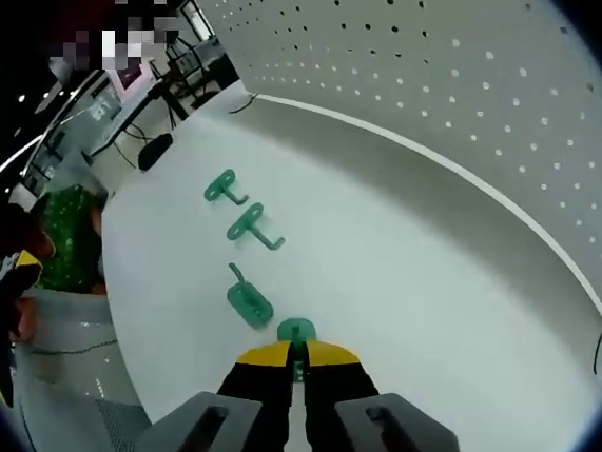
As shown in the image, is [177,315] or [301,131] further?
[301,131]

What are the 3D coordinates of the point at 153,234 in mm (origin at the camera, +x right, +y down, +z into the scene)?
(-210, 10, 267)

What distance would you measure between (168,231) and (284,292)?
18.9 cm

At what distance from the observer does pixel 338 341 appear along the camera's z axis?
0.143 metres

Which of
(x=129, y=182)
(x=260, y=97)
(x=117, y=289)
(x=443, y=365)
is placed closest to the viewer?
(x=443, y=365)

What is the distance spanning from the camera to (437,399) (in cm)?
9.8

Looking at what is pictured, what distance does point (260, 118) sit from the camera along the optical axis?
0.324m

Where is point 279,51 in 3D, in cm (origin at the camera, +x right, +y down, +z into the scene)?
(-2.6, -23.0, 22.5)

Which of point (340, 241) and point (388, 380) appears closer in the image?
point (388, 380)

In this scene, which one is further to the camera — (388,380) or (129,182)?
(129,182)

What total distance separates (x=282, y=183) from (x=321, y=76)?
0.467 ft

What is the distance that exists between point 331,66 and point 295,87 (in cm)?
9.1

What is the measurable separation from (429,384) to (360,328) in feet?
0.232

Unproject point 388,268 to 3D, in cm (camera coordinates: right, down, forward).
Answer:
(6.7, 3.2, 16.0)

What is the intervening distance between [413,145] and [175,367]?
338mm

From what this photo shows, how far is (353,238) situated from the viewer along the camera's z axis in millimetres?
181

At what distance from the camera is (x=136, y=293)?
22.4cm

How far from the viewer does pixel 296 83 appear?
0.265m

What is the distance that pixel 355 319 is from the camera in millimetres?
148

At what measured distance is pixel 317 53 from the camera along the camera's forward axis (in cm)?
19.2

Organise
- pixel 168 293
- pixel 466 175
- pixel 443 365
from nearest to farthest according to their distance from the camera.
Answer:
pixel 443 365, pixel 466 175, pixel 168 293

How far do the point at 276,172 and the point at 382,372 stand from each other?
8.66 inches

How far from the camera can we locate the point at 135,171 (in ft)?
1.369
